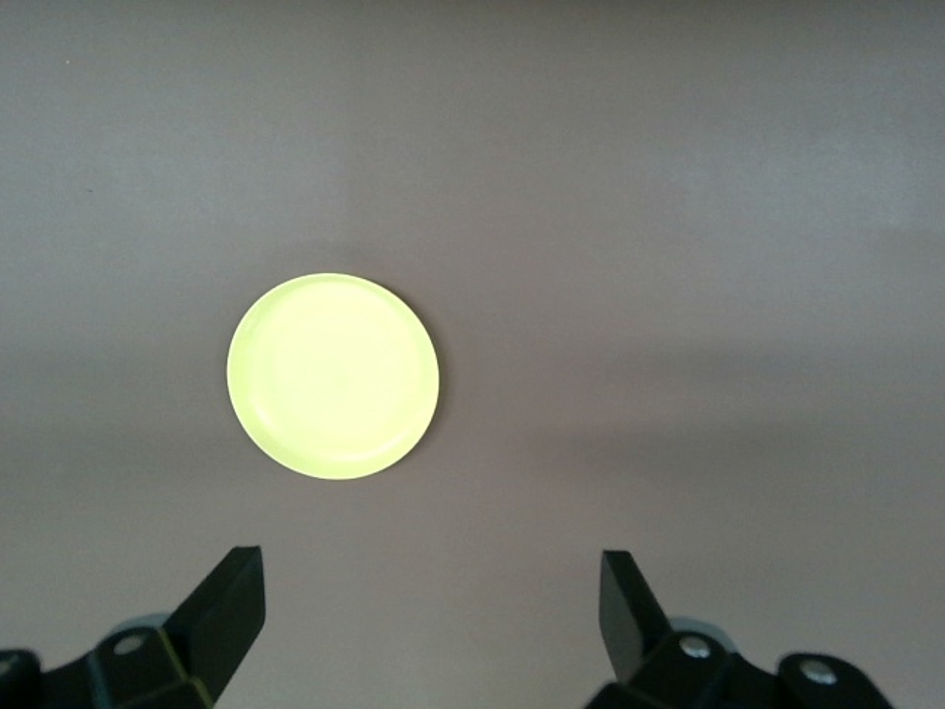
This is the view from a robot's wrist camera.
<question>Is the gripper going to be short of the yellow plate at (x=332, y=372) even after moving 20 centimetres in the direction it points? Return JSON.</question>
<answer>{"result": true}</answer>
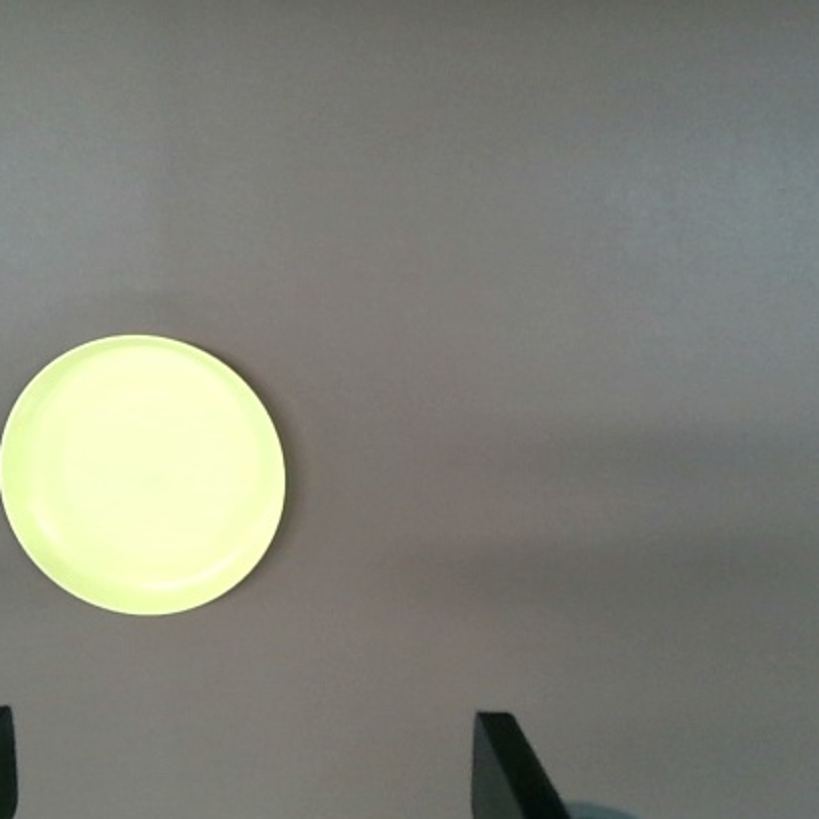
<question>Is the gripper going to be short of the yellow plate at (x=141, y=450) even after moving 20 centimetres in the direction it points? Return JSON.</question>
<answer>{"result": true}</answer>
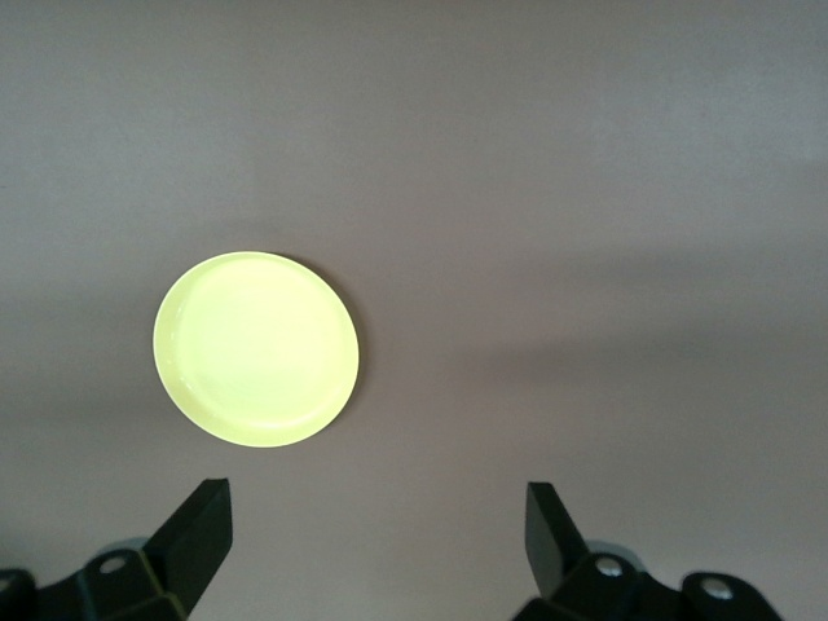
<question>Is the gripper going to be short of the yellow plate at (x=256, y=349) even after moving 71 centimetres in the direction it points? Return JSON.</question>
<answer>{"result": false}</answer>
